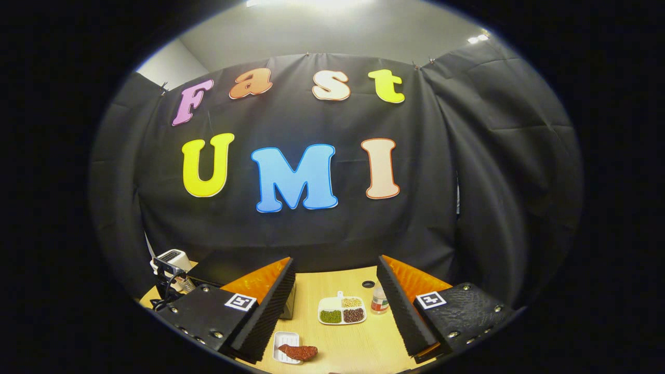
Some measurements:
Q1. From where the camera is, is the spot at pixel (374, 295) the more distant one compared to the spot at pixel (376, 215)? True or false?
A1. False.

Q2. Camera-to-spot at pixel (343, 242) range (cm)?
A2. ~65.1 centimeters.

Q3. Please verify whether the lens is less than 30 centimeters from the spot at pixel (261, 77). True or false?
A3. False.

